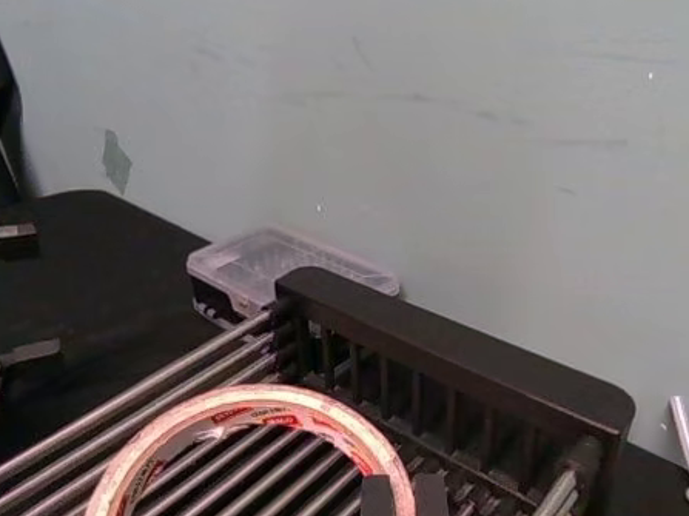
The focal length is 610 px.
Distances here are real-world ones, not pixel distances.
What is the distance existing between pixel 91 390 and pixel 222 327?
0.105 m

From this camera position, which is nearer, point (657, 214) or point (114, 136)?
point (657, 214)

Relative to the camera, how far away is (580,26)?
0.299 metres

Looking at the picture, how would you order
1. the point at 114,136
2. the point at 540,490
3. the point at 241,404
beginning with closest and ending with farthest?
1. the point at 241,404
2. the point at 540,490
3. the point at 114,136

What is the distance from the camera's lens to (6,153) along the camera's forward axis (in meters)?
1.022

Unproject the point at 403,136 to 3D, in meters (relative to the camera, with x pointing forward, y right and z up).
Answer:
(0.407, 0.039, 0.080)

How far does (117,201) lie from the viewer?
0.753 metres

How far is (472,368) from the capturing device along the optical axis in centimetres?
28.7

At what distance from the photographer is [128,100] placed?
662 millimetres

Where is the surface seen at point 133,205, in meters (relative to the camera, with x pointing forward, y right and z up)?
(0.739, -0.249, 0.061)

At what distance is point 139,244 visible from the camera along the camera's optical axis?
2.102ft

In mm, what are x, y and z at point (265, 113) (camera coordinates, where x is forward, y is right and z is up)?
(505, -63, 116)

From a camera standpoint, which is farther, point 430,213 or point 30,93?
point 30,93

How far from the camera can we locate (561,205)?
34.0 cm

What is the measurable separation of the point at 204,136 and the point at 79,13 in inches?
8.61

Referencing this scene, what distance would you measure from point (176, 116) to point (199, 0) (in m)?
0.125

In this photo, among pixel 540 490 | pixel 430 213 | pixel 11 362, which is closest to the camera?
pixel 11 362

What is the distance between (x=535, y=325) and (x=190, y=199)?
403 millimetres

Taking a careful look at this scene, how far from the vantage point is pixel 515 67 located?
1.088ft

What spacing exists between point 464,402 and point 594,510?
3.97 inches

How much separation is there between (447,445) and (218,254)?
24.9 centimetres

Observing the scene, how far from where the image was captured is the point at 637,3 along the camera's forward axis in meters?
0.277

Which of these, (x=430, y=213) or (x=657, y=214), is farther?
(x=430, y=213)
